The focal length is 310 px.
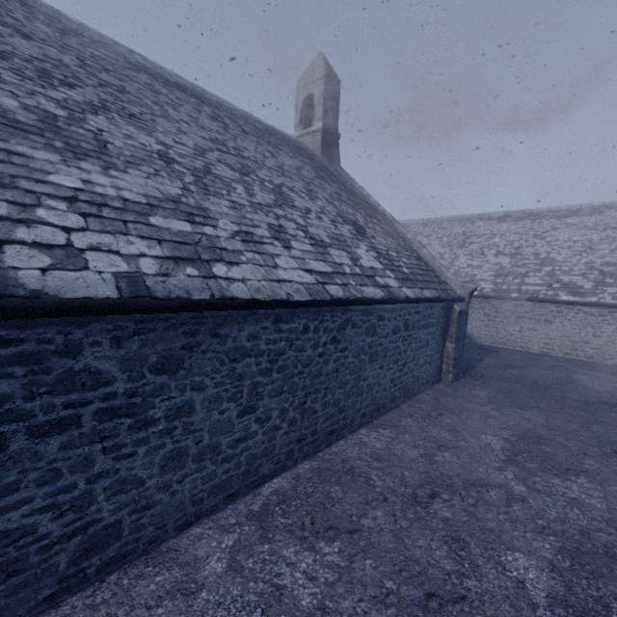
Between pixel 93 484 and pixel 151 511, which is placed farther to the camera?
pixel 151 511

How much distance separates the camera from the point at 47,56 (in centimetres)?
538

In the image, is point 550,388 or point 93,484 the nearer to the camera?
point 93,484

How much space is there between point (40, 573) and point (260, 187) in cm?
662

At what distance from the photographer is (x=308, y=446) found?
17.9 feet

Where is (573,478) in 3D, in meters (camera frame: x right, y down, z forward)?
(4.57, 2.94, 5.33)

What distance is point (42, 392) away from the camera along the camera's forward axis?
8.69 ft

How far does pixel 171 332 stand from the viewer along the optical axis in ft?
11.2

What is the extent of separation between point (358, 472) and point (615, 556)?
3.25 meters

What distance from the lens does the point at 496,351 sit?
53.4 feet

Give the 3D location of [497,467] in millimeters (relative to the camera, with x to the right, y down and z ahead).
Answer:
(3409, 2853, 5551)

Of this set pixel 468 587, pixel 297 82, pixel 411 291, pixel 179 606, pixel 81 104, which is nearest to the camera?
pixel 179 606

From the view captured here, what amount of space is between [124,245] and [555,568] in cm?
610

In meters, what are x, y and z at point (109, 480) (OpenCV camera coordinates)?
(-2.01, 1.73, 3.11)

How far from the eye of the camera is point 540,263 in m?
18.0

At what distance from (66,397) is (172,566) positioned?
7.13 ft

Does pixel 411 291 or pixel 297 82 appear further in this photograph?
pixel 297 82

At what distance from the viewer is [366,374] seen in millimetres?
6727

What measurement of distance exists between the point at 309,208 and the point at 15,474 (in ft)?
22.9

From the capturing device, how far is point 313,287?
5.10m

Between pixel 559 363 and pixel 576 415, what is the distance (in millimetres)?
7420

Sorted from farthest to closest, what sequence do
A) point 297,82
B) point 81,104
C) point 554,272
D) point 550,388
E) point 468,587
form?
point 554,272 > point 297,82 > point 550,388 > point 81,104 > point 468,587

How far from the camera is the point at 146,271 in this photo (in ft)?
10.7
